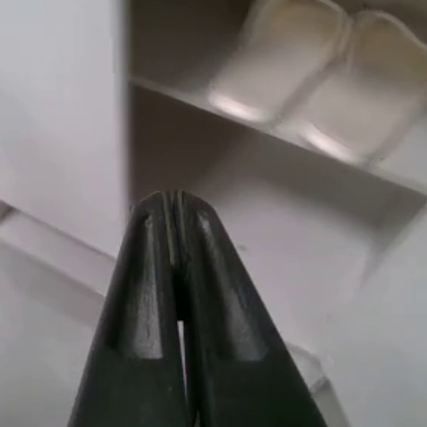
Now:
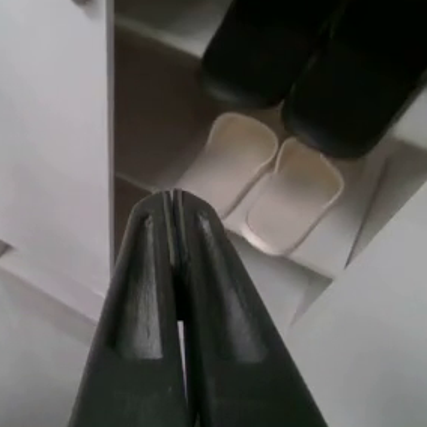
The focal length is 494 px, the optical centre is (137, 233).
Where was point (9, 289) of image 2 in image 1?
[4, 259]
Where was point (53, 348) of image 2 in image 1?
[54, 325]
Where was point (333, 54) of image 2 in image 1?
out of view
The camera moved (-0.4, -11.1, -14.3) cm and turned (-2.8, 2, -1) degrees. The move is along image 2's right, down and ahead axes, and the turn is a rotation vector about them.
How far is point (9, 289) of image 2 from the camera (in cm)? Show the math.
Match in image 1: (4, 259)
Lens distortion: small
With the camera's turn undone = (4, 259) rotated by (2.8, -2, 1) degrees = (-15, 232)
Parallax in y = 232 - 289 = -57 px
Pixels from centre = 232 - 233 = -1 px
Depth = (focal length * move down - pixels from centre * move ahead) / parallax = (494 * (-11.1) - (-1) * (-14.3)) / (-57) = (-5483.4 - 14.3) / (-57) = -5497.7 / (-57) = 96.5 cm
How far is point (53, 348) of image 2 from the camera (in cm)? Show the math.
Match in image 1: (54, 325)
Lens distortion: small
With the camera's turn undone = (54, 325) rotated by (2.8, -2, 1) degrees = (35, 299)
Parallax in y = 299 - 348 = -49 px
Pixels from centre = 299 - 233 = 66 px
Depth = (focal length * move down - pixels from centre * move ahead) / parallax = (494 * (-11.1) - 66 * (-14.3)) / (-49) = (-5483.4 - (-943.8)) / (-49) = -4539.6 / (-49) = 92.6 cm
